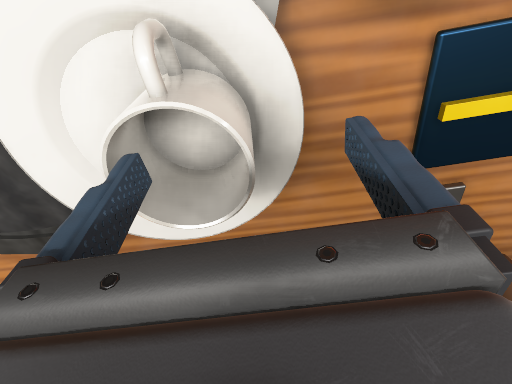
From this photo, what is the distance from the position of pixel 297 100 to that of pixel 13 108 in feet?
0.75

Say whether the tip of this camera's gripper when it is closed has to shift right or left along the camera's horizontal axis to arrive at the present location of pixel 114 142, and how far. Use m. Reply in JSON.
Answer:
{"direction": "left", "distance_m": 0.085}

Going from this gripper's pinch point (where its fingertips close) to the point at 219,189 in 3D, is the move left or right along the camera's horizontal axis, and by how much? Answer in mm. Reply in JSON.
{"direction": "left", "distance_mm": 24}

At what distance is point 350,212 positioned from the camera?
35.6 centimetres

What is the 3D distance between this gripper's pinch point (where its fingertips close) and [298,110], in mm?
97

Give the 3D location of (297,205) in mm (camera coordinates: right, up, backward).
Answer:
(53, -17, -347)

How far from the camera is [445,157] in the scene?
11.70 inches

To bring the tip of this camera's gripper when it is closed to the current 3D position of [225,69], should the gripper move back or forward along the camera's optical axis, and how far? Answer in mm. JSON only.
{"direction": "forward", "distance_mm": 62}

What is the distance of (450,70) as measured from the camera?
0.24 metres

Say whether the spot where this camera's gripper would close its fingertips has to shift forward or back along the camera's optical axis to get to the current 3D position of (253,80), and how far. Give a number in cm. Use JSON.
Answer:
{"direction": "forward", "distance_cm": 6.1}

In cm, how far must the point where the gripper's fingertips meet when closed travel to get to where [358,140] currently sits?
6.0

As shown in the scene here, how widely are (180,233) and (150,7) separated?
214 mm

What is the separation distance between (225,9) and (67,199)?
0.23 m

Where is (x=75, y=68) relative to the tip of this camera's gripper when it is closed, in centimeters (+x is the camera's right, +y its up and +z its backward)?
(-13.3, 7.4, -6.2)

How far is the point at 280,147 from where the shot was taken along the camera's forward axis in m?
0.25

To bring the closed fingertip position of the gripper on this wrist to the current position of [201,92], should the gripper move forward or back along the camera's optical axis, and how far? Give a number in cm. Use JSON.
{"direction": "forward", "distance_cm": 2.2}

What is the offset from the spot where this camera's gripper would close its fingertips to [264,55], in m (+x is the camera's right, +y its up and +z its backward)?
(0.014, 0.078, -0.049)

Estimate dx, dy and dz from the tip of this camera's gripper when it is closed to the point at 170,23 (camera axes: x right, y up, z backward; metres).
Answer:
(-0.052, 0.095, -0.040)

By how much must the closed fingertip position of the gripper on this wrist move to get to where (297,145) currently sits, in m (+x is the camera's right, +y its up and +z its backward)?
(0.045, 0.020, -0.095)

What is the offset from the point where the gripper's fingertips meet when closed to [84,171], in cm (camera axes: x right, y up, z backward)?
(-15.8, -0.2, -11.3)
